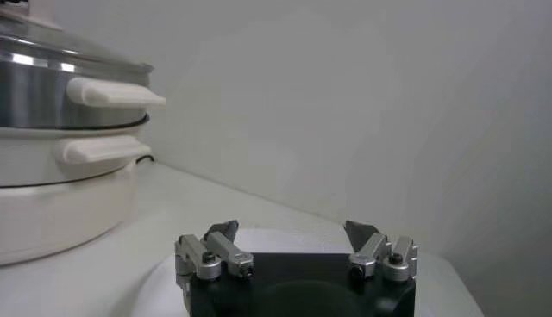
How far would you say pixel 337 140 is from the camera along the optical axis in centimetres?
54.7

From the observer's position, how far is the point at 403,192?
0.532 meters

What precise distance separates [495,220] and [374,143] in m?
0.247

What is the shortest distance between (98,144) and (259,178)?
35.7 centimetres

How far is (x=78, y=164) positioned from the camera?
28.8 cm

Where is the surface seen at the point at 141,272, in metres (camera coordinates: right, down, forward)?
(-0.152, 0.122, 0.312)

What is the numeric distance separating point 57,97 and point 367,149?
0.461m

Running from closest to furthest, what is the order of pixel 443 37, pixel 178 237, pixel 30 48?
pixel 30 48
pixel 178 237
pixel 443 37

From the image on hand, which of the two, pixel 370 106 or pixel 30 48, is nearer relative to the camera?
pixel 30 48

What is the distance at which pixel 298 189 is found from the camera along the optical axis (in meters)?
0.589

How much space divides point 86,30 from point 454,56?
30.97 inches

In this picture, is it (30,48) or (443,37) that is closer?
(30,48)

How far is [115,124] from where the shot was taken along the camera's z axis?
1.038ft

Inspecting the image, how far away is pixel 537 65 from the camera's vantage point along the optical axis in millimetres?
438

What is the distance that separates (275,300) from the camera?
0.127 meters

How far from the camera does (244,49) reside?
1.895ft

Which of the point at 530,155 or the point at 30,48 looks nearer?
the point at 30,48

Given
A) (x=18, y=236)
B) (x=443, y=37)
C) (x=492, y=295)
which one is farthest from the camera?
(x=492, y=295)

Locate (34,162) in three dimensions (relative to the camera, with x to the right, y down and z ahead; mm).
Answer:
(-225, 0, 260)

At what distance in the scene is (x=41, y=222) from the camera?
27.9 centimetres

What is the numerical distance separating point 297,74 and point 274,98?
0.064 meters

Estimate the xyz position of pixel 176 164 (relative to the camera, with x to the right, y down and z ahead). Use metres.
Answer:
(-0.237, 0.007, 0.659)

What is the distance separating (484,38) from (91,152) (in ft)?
1.855
